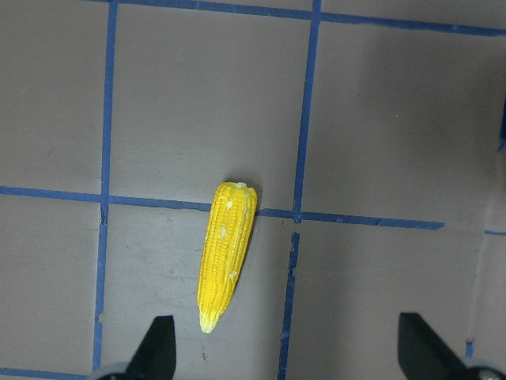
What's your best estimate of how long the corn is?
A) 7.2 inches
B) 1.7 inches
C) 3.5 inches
A
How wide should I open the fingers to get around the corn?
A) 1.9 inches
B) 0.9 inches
A
